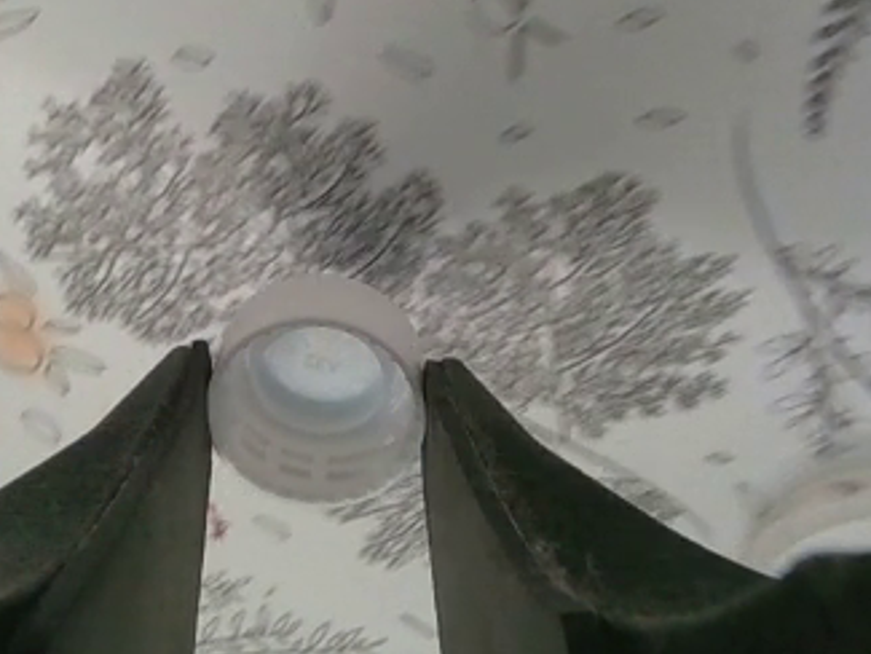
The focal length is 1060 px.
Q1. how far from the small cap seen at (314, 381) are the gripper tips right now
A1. 0.6 cm

